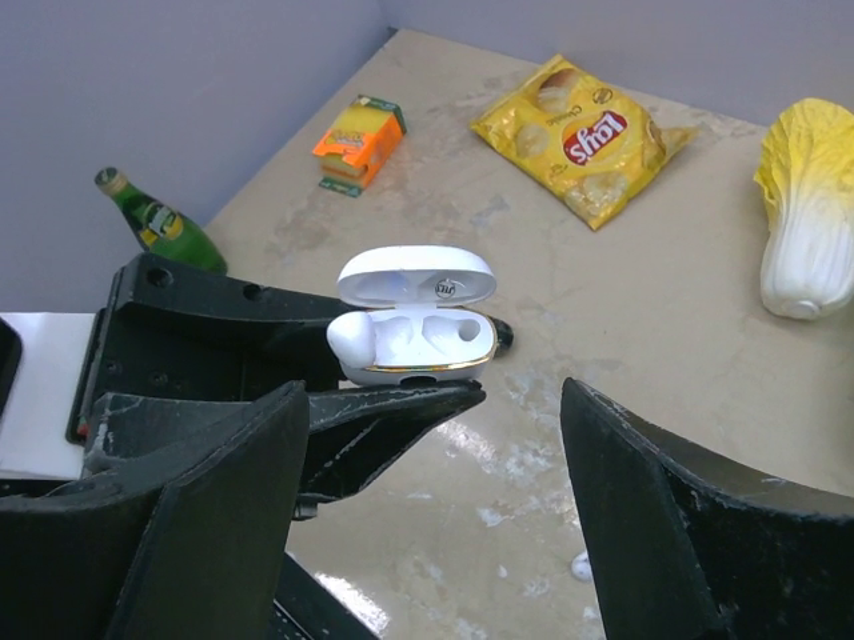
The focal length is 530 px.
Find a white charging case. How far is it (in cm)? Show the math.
Pixel: (414, 336)
Opposite edges: (339, 316), (479, 313)
Span in the image = √((479 − 339)² + (316 − 313)²) = 140 px
Real span ≈ 4.7 cm
Distance = focal length × real span / span in the image = 530 × 4.7 / 140 = 17.8 cm
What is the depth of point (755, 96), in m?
0.604
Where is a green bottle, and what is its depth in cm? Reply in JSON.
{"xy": [164, 232], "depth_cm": 58.8}
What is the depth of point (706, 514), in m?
0.067
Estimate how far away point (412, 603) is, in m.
0.463
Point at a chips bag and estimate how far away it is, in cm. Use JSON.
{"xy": [579, 136], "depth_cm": 64.0}
